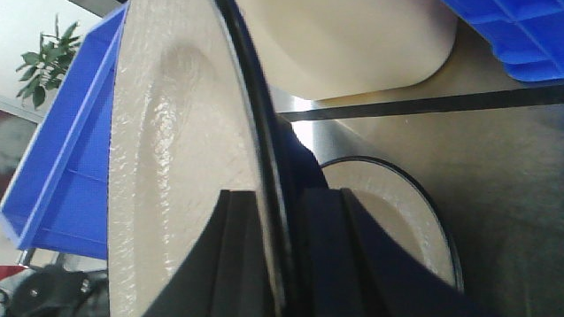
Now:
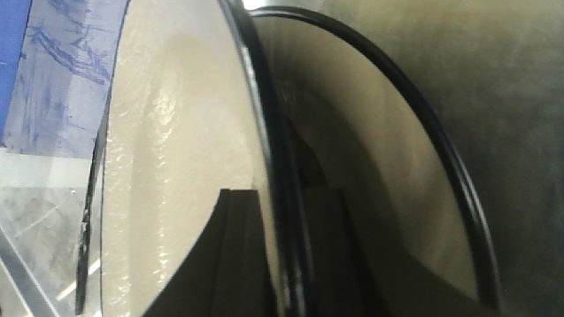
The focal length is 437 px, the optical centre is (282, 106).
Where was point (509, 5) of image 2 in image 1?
[474, 161]
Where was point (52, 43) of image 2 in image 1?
hidden
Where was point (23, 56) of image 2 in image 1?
hidden
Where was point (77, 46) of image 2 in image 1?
hidden
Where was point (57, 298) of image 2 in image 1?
out of view
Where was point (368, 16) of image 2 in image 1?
[406, 164]
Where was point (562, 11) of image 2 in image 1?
[496, 164]
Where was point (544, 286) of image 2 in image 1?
[496, 294]
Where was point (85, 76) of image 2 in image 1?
hidden
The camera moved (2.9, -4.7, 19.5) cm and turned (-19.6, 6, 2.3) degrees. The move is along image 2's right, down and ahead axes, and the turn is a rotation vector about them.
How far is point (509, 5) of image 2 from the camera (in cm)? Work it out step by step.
In image 1: (474, 161)
Lens distortion: small
Without the rotation = (474, 161) rotated by (19.6, -6, -2.3) degrees = (423, 4)
Disparity in x = 423 - 509 = -86 px
Pixels from centre = 423 - 282 = 141 px
Depth = (focal length * move right - pixels from centre * move ahead) / disparity = (437 * 2.9 - 141 * 19.5) / (-86) = (1267.3 - 2749.5) / (-86) = -1482.2 / (-86) = 17.2 cm
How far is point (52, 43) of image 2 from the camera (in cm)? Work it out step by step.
In image 1: hidden, so can't triangulate
Depth: about 54.0 cm
